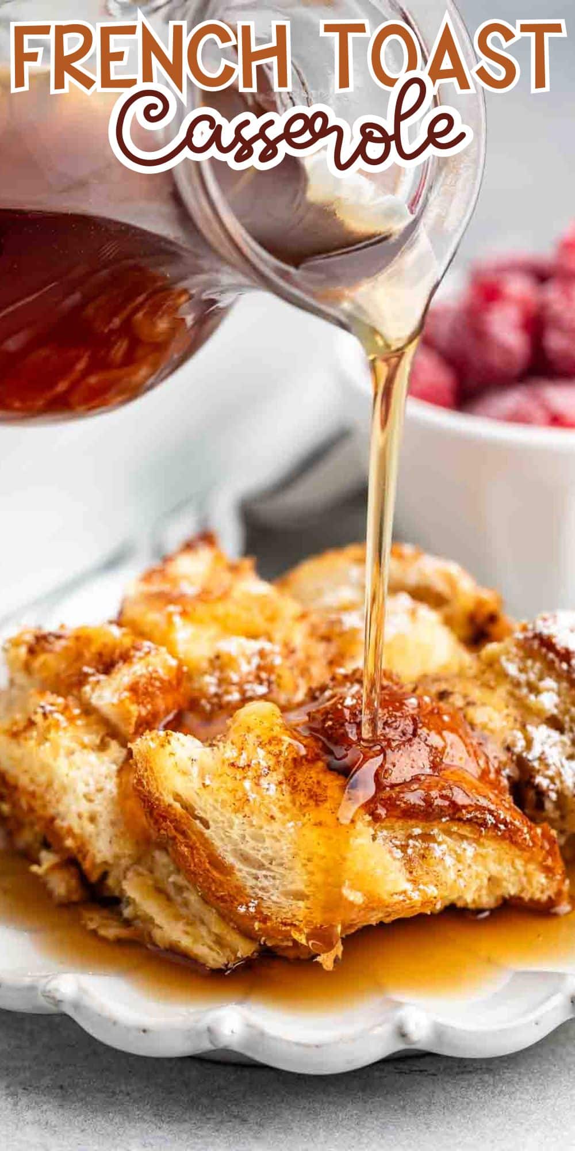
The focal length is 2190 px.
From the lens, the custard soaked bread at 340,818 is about 41.5 cm away.
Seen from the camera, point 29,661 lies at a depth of 47.0 cm.
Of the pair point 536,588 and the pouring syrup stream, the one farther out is point 536,588.
